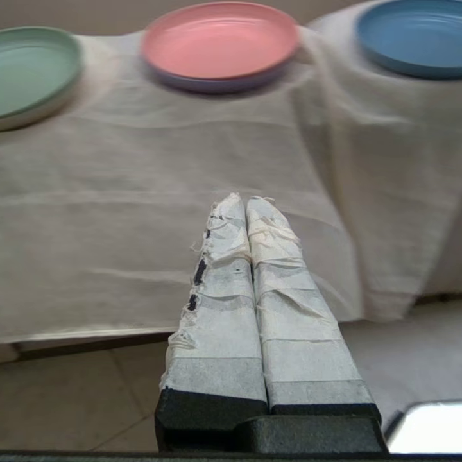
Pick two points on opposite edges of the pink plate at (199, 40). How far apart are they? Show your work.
Actual size ≈ 19.5 cm
Opposite edges: (143, 40), (298, 40)
Size in the image = 298 − 143 = 155 px
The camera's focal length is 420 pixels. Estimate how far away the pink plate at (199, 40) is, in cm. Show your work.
Depth = focal length × actual size ÷ size in the image = 420 × 19.5 ÷ 155 = 52.8 cm
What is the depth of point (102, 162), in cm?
45.7
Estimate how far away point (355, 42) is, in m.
0.541
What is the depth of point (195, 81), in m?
0.459
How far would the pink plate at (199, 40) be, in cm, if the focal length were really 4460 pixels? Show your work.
Depth = focal length × actual size ÷ size in the image = 4460 × 19.5 ÷ 155 = 561.1 cm
